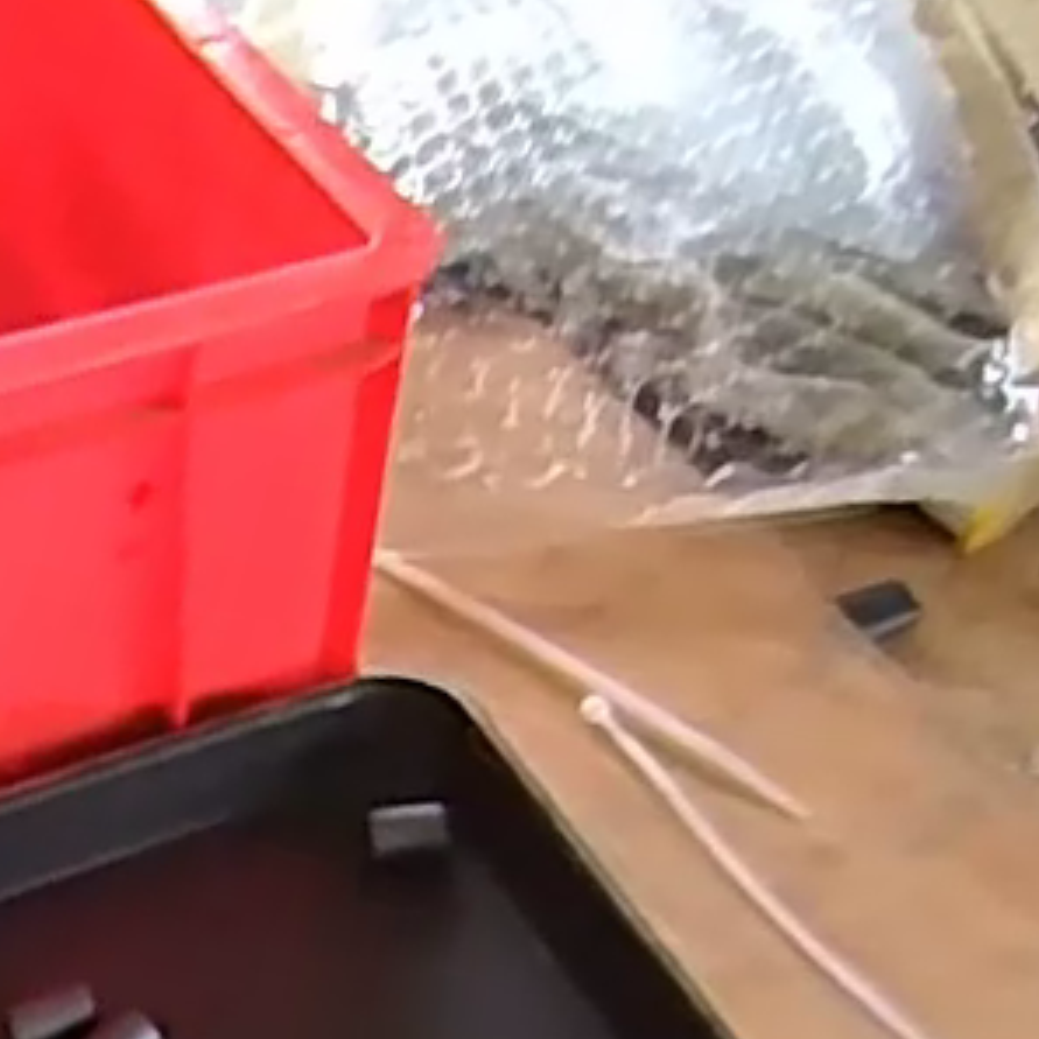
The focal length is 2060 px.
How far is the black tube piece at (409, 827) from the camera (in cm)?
49.4
